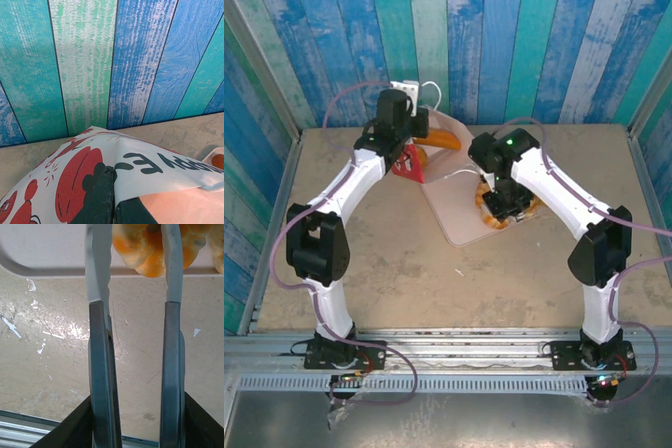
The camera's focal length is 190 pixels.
Please say if the tray at (40, 252) is on the left or right of the tool.

left

Homework: in the wrist camera image, how far above or below the gripper axis is the tray at (40, 252), in metres?

0.062 up

